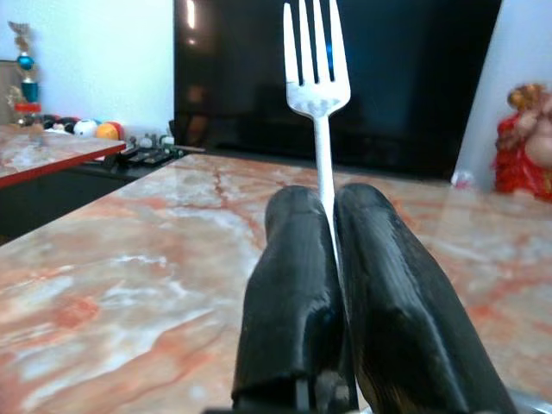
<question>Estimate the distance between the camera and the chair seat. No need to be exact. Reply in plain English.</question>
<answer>This image doesn't seem to have a chair seat in it.</answer>
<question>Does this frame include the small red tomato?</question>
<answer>No</answer>
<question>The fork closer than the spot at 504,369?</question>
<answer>Yes</answer>
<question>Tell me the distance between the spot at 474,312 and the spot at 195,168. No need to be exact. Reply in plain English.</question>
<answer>Around 24 in, point to point.</answer>
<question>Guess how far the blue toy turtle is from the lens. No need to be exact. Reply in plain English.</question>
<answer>I can't tell, because I don't see any blue toy turtle.</answer>
